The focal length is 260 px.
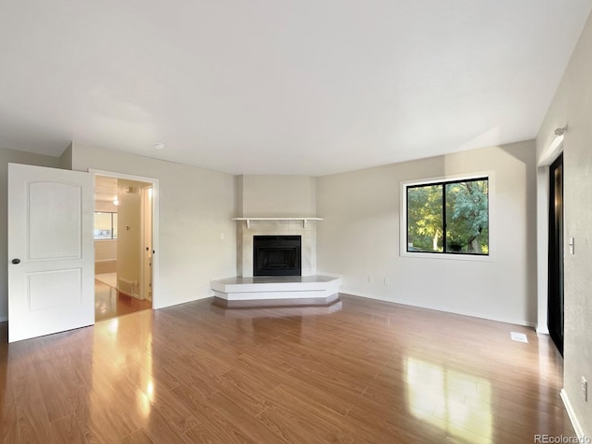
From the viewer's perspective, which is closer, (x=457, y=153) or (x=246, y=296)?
(x=457, y=153)

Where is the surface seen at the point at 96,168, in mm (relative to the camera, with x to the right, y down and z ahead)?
(-2819, -754, 3661)

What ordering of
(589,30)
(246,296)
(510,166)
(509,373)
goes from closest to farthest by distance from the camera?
1. (589,30)
2. (509,373)
3. (510,166)
4. (246,296)

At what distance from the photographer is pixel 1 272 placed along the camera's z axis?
3737 millimetres

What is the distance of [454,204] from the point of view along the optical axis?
4.14 m

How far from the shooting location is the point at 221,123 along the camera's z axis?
9.41 feet

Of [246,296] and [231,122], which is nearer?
[231,122]

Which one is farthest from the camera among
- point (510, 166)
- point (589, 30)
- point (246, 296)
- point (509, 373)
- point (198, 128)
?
point (246, 296)

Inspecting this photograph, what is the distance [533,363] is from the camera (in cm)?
253

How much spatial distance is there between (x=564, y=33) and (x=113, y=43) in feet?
8.97

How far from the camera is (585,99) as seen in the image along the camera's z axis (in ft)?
4.96

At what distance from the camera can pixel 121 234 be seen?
5.44 metres

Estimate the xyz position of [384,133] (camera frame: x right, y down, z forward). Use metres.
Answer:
(1.08, -1.08, 3.16)

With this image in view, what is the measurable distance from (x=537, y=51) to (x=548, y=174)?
7.34ft

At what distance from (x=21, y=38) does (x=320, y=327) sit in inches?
147

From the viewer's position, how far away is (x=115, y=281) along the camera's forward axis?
6.49 metres

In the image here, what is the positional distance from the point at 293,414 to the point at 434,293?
328 cm

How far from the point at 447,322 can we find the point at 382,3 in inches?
150

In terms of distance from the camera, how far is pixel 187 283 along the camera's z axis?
4701 mm

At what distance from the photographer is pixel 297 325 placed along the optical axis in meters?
3.54

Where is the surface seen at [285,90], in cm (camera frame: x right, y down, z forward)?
(-9, -110, 217)

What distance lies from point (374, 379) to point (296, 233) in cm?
351
